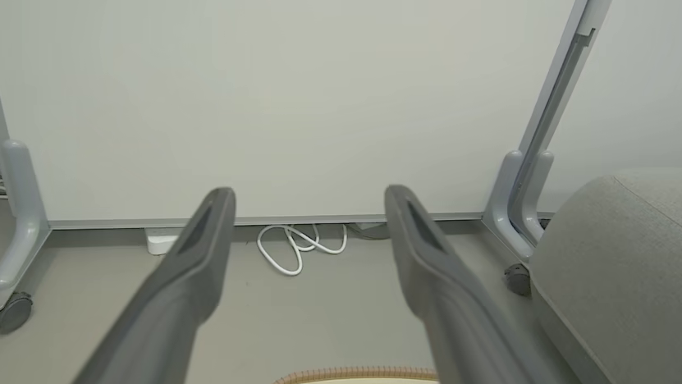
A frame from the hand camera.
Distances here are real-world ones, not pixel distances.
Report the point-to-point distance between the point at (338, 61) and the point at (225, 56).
0.19m
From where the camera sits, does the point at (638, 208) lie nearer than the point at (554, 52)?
yes
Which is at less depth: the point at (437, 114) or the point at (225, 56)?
the point at (225, 56)
